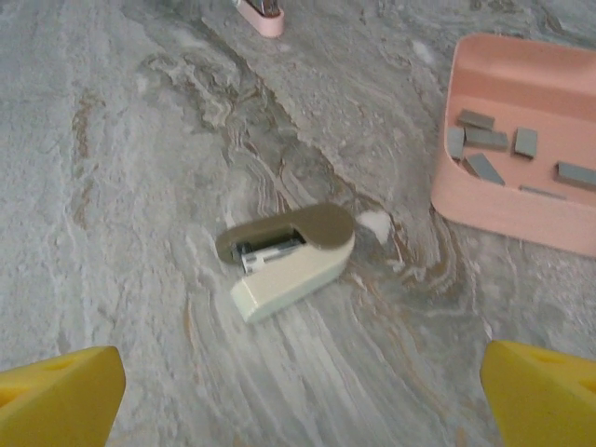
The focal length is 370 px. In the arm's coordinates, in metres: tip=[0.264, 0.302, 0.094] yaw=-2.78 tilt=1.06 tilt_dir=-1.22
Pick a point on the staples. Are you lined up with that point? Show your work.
Staples: at (486, 169)
Going straight down, the gripper lands at: (299, 409)
Error right in the image ~ 0.117 m
Error up in the image ~ 0.130 m
Image right, in the arm's axes = (cos(yaw), sin(yaw)) = (cos(-2.78), sin(-2.78)) = (-0.935, -0.354)
Image up, in the arm's axes = (-sin(yaw), cos(yaw)) = (0.354, -0.935)
Move = error right * image right + error up * image up = 0.117 * (-0.935, -0.354) + 0.130 * (0.354, -0.935) = (-0.063, -0.163) m
Goal = tip + move = (0.264, 0.302) + (-0.063, -0.163) = (0.201, 0.139) m
Length of the move = sqrt((-0.063)**2 + (-0.163)**2) = 0.175 m
Lined up (within 0.02 m)? 0.175 >= 0.02, so no
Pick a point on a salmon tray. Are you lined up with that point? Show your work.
Salmon tray: at (466, 200)
Going straight down, the gripper lands at: (299, 409)
Error right in the image ~ 0.086 m
Error up in the image ~ 0.092 m
Image right, in the arm's axes = (cos(yaw), sin(yaw)) = (cos(-2.78), sin(-2.78)) = (-0.935, -0.354)
Image up, in the arm's axes = (-sin(yaw), cos(yaw)) = (0.354, -0.935)
Move = error right * image right + error up * image up = 0.086 * (-0.935, -0.354) + 0.092 * (0.354, -0.935) = (-0.048, -0.116) m
Goal = tip + move = (0.264, 0.302) + (-0.048, -0.116) = (0.216, 0.186) m
Length of the move = sqrt((-0.048)**2 + (-0.116)**2) = 0.126 m
Lined up (within 0.02 m)? 0.126 >= 0.02, so no
